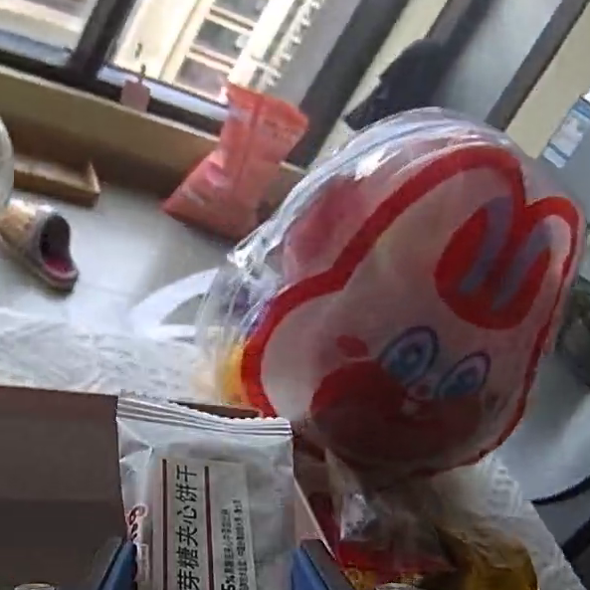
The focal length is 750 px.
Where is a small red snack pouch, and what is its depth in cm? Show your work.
Position in the image: (224, 189)
Opposite edges: (202, 227), (271, 96)
Span in the image = √((271 − 202)² + (227 − 96)²) = 148 px
Actual span ≈ 38.3 cm
Distance = focal length × actual span / span in the image = 750 × 38.3 / 148 = 194.1 cm
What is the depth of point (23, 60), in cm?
168.9
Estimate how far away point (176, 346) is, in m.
0.439
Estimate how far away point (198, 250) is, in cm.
181.0
